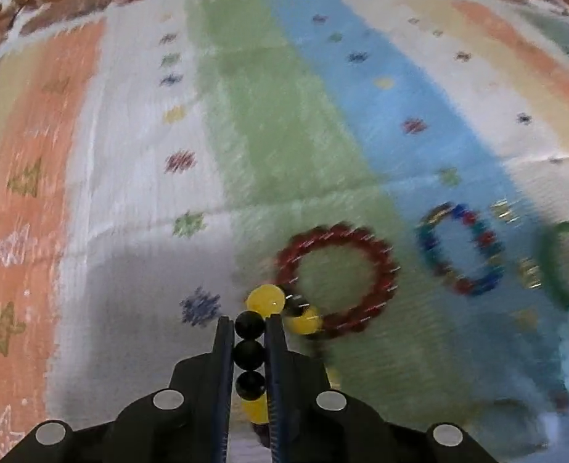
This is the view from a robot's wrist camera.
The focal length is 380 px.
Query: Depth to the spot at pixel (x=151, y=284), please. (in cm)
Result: about 20.7 centimeters
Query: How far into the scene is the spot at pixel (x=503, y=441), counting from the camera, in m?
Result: about 0.155 meters
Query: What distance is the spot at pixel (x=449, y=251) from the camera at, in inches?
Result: about 9.0 inches
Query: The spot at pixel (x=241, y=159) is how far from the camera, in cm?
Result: about 26.9 centimeters
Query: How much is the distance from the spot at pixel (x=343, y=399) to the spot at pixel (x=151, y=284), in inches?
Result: about 6.1 inches
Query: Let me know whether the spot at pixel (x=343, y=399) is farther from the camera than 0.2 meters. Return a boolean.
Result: false
